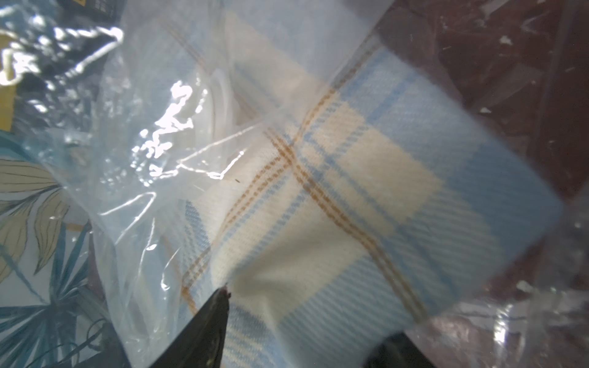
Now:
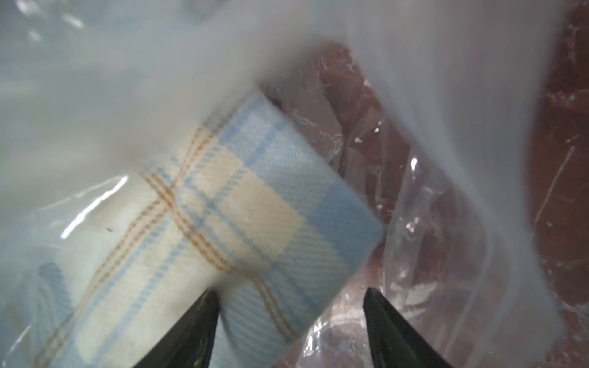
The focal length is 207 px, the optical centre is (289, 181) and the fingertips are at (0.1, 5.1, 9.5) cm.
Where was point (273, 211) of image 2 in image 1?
[401, 169]
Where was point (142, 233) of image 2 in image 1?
[265, 184]
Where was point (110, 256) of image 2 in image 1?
[237, 203]
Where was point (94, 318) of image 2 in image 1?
[223, 251]
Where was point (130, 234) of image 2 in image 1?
[254, 185]
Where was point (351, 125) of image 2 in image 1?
[476, 94]
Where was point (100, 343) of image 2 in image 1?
[225, 274]
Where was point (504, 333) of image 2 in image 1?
out of view
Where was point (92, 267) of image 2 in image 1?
[223, 212]
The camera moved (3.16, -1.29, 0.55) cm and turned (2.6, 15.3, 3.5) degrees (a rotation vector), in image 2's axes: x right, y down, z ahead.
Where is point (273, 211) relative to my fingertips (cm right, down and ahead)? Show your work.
In image 1: (401, 169)
Lens distortion: small
With the camera's turn undone = (401, 169) rotated by (-2.6, -15.3, -3.5) degrees = (337, 175)
Shift in x = 337 − 273 = 64 px
Pixels from centre = 337 − 289 = 48 px
Depth = (focal length × move right − pixels from centre × move ahead) ÷ shift = (207 × 3.16 − 48 × 0.55) ÷ 64 = (654.12 − 26.4) ÷ 64 = 627.72 ÷ 64 = 9.8 cm
Right of the camera = (x − centre x) × depth ÷ focal length = (273 − 289) × 9.8 ÷ 207 = -0.8 cm
Down from the camera = (y − centre y) × depth ÷ focal length = (211 − 181) × 9.8 ÷ 207 = 1.4 cm
From the fingertips = (right, down, depth) − fingertips = (-0.8, 1.4, 9.8) − (0.1, 5.1, 9.5) = (-0.9, -3.7, 0.3) cm
Would closing now pinch that exact spot? no
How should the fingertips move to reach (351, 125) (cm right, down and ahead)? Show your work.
In image 1: (476, 94)
Lens distortion: small
With the camera's turn undone = (476, 94) rotated by (-2.6, -15.3, -3.5) degrees = (387, 110)
Shift in x = 387 − 351 = 36 px
Pixels from centre = 387 − 289 = 98 px
Depth = (focal length × move right − pixels from centre × move ahead) ÷ shift = (207 × 3.16 − 98 × 0.55) ÷ 36 = (654.12 − 53.9) ÷ 36 = 600.22 ÷ 36 = 16.7 cm
Right of the camera ≈ 5.0 cm
Down from the camera ≈ -4.2 cm
From the fingertips = (right, down, depth) − fingertips = (5.0, -4.2, 16.7) − (0.1, 5.1, 9.5) = (4.9, -9.3, 7.2) cm
Would closing now pinch that exact spot? no
